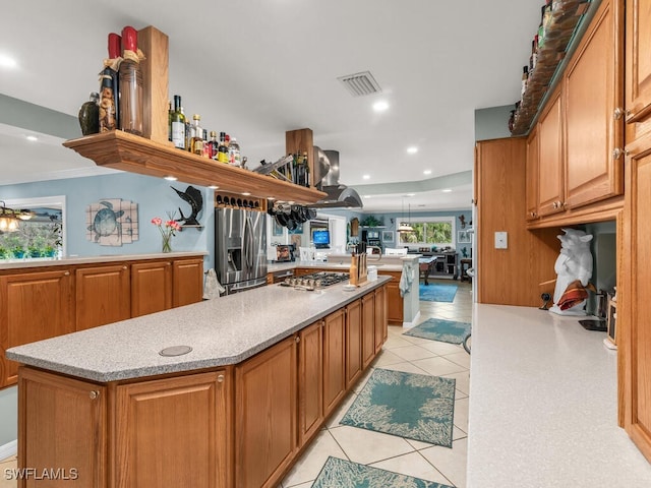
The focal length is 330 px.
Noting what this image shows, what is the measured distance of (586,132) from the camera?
44.7 inches

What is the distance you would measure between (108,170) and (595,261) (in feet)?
18.8

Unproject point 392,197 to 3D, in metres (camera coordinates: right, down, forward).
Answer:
(1.64, -1.14, 8.02)

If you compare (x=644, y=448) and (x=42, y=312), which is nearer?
(x=644, y=448)

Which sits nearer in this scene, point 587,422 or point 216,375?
point 587,422

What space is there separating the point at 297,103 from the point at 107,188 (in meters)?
3.72

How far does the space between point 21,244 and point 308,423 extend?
7.63m

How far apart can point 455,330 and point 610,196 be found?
420cm

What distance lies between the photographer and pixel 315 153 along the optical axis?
3783 millimetres

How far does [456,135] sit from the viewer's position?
376 centimetres

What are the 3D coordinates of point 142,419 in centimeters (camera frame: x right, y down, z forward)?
(-67, 65, 120)

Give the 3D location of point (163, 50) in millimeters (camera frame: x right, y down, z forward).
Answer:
(-901, -1076, 1810)

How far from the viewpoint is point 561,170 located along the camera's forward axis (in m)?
1.46

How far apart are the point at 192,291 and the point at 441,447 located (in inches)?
123

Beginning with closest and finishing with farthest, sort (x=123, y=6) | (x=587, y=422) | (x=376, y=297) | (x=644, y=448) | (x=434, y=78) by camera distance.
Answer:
1. (x=644, y=448)
2. (x=587, y=422)
3. (x=123, y=6)
4. (x=434, y=78)
5. (x=376, y=297)

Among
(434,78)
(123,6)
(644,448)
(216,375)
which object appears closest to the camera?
(644,448)

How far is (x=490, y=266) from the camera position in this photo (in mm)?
2549

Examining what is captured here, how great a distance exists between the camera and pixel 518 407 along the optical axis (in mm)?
981

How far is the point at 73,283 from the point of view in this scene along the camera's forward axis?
107 inches

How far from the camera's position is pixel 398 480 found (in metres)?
1.81

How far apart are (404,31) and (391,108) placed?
114 cm

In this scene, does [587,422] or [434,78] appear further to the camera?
[434,78]

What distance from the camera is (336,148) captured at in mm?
4332
